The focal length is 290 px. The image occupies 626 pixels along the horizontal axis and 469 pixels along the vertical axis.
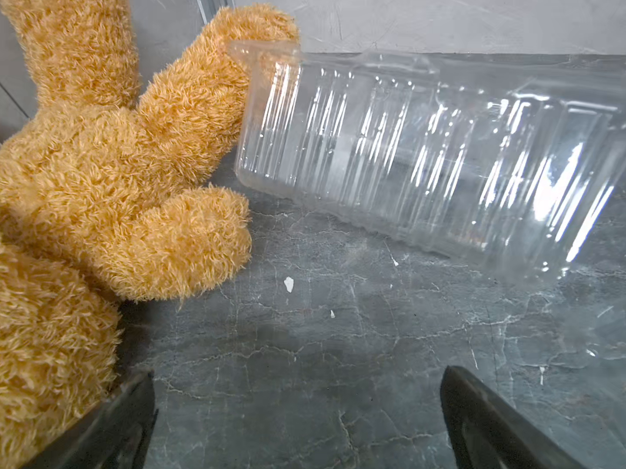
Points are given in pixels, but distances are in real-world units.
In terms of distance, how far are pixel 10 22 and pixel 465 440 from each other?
34.0cm

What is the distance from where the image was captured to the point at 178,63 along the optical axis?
191 millimetres

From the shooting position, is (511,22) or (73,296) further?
(511,22)

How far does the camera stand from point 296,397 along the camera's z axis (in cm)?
15.3

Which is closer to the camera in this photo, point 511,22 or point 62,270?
point 62,270

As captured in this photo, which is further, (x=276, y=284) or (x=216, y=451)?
(x=276, y=284)

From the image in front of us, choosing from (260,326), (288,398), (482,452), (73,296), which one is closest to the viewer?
(482,452)

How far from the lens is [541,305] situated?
0.172 metres

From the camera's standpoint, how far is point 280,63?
19.1 cm

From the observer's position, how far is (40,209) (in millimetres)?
138

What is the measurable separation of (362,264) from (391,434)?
0.089m

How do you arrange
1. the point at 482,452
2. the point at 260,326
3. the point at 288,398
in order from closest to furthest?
the point at 482,452 → the point at 288,398 → the point at 260,326

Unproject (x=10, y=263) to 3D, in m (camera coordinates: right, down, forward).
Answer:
(-0.117, 0.010, 0.107)

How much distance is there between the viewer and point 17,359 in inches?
4.13

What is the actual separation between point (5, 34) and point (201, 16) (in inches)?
9.38

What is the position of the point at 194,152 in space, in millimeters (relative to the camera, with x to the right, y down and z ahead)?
(-80, -52, 192)

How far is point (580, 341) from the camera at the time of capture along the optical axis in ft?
0.525

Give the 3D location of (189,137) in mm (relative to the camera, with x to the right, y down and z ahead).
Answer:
(-82, -60, 188)

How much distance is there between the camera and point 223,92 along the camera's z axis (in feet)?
0.610

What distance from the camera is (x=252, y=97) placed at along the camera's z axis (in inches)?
7.54

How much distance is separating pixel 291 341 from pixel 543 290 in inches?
5.87

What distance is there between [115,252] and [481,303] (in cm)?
20.3

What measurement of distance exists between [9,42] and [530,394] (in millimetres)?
382
